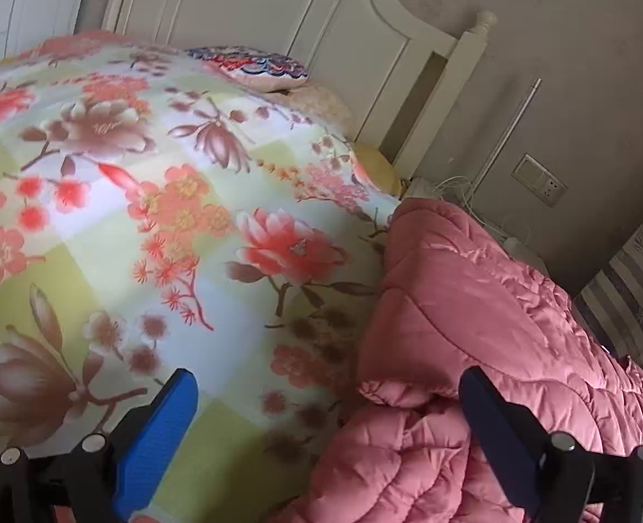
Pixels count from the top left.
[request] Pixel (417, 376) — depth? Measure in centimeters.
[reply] It's about 13.1 cm away.
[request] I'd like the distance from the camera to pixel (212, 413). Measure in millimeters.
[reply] The depth is 133 mm.
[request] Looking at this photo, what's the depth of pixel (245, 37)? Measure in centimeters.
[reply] Depth: 94.0 cm.
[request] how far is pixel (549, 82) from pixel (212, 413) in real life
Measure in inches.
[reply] Around 42.7 in, point to point.
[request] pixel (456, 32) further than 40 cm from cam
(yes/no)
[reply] Yes
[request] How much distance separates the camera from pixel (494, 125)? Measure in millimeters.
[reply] That's 848 mm.
